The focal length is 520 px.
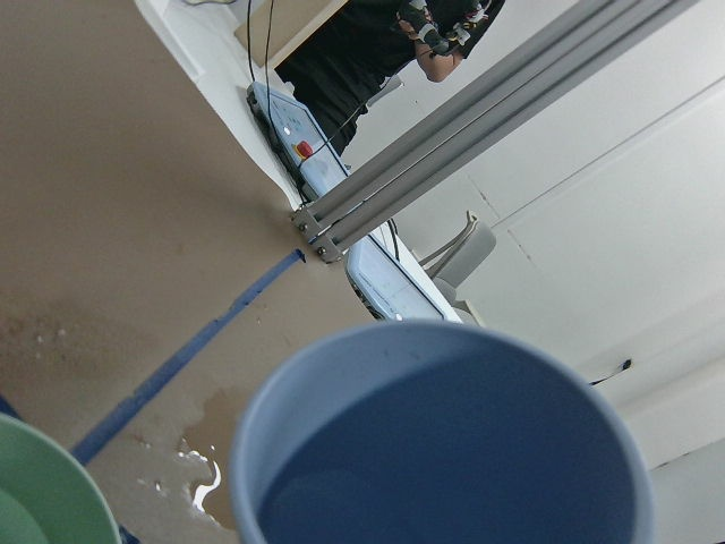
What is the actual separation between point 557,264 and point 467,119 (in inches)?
84.32

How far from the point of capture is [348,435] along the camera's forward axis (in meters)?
0.173

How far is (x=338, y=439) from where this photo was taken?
172mm

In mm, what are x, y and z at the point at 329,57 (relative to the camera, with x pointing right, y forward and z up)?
(-99, 1492, 607)

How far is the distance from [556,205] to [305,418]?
2.430 meters

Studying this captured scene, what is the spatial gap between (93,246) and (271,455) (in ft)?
0.772

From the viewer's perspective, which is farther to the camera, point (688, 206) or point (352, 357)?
point (688, 206)

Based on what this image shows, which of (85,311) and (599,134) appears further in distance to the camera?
(599,134)

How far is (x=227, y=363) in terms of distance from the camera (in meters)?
0.367

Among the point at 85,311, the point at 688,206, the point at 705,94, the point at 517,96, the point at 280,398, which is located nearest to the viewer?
the point at 280,398

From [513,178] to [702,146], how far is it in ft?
2.542

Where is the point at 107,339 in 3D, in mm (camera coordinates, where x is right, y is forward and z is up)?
(-145, 296, -39)

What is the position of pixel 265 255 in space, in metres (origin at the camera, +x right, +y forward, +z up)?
(-0.093, 0.495, 0.014)

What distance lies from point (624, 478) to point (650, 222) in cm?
252.6

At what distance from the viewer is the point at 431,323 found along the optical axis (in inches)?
6.51

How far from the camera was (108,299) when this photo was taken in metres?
0.313

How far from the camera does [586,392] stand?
15.1cm

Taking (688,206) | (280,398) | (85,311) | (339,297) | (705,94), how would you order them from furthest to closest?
(688,206), (705,94), (339,297), (85,311), (280,398)

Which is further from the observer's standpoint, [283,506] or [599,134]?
[599,134]

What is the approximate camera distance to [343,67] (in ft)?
4.958

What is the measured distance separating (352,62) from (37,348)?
140.9 cm

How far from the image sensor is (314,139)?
1.079 meters

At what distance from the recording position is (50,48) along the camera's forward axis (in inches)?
15.93
